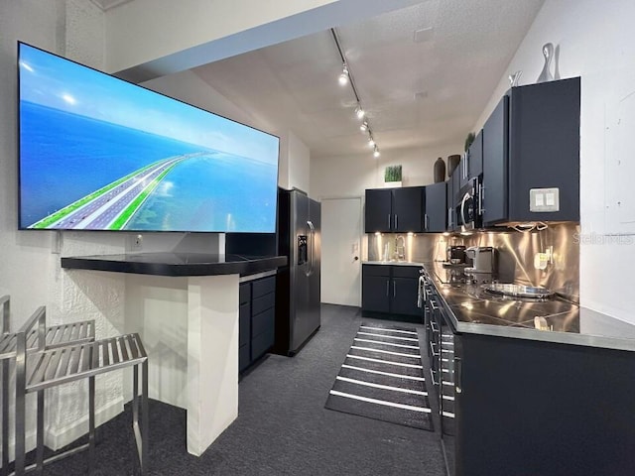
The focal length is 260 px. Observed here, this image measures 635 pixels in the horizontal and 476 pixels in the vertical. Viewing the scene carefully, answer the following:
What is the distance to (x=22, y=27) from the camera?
1.42 metres

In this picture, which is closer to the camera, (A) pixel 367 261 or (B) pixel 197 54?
(B) pixel 197 54

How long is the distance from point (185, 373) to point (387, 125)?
12.4 feet

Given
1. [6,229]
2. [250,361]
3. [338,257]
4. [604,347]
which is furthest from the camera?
[338,257]

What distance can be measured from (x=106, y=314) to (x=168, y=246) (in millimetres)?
652

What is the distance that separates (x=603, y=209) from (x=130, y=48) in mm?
2952

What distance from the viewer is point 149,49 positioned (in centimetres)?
171

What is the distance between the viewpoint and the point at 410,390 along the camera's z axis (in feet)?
7.28

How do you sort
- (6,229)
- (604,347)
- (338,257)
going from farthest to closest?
(338,257) > (6,229) > (604,347)

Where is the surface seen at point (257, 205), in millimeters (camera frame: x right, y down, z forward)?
(-546, -293, 2352)

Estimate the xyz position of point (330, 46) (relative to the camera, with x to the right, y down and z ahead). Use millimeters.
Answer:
(114, -1630, 2193)

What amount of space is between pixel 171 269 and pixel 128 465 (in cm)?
119

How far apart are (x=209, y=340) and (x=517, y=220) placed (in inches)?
77.5

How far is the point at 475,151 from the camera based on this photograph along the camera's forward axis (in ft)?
7.04

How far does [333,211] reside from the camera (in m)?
5.20

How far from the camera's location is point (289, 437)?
1647 mm

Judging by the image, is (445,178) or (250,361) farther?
(445,178)

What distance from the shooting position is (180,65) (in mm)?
1808

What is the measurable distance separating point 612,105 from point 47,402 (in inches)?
134

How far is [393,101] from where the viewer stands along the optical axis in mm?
3068

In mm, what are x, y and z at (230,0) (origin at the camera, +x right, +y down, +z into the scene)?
(-510, -1397, 1520)

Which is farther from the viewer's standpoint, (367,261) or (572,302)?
(367,261)

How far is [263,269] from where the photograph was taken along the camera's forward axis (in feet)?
4.83
